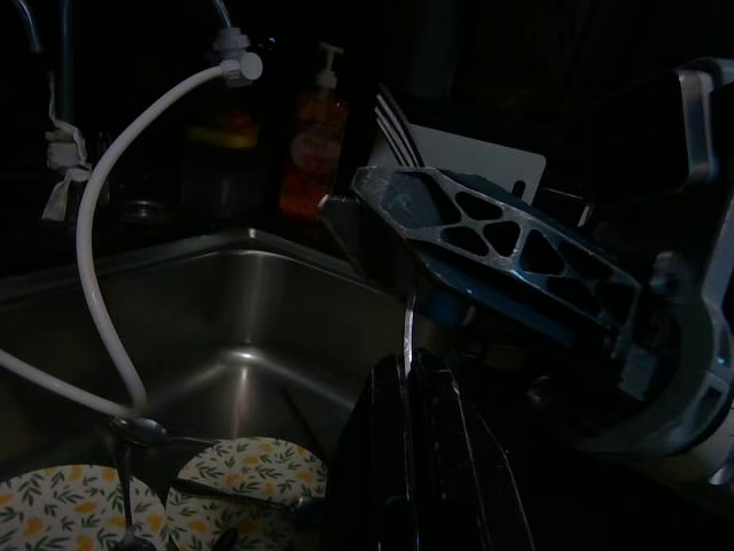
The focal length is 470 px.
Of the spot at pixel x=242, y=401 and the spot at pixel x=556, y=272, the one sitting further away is the spot at pixel x=242, y=401.
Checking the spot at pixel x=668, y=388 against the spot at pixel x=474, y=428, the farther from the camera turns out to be the spot at pixel x=668, y=388.
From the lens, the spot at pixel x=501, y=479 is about three inches away.
